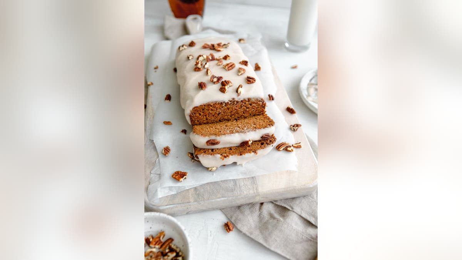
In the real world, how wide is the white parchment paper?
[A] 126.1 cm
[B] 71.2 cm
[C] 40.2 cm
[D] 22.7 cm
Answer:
[D] 22.7 cm
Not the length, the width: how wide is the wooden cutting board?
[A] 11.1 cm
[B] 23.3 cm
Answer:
[B] 23.3 cm
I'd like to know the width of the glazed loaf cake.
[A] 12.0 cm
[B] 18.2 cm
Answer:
[A] 12.0 cm
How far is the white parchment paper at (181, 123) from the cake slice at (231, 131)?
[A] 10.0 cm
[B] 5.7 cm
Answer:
[A] 10.0 cm
